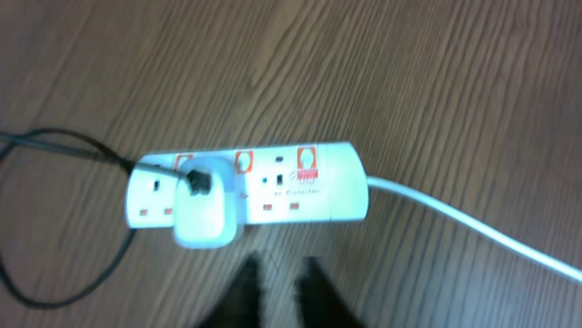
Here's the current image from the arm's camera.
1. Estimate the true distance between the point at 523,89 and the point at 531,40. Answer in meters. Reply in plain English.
Measured point to point, the point at 523,89 and the point at 531,40 are 0.050 metres apart.
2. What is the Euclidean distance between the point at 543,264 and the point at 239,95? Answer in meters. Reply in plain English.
A straight line from the point at 543,264 to the point at 239,95 would be 0.302 metres long.
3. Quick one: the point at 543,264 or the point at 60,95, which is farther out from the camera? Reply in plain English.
Of the point at 60,95 and the point at 543,264, the one farther from the camera is the point at 60,95.
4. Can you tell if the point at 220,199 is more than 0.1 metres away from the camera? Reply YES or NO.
YES.
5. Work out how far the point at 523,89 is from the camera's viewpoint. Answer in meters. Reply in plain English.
From the viewpoint of this photo, the point at 523,89 is 0.267 metres away.
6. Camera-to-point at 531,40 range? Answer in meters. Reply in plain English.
The point at 531,40 lies at roughly 0.274 metres from the camera.
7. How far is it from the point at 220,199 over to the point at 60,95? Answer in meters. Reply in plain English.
The point at 220,199 and the point at 60,95 sit about 0.238 metres from each other.
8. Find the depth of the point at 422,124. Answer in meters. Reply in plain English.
The camera depth at the point at 422,124 is 0.270 metres.
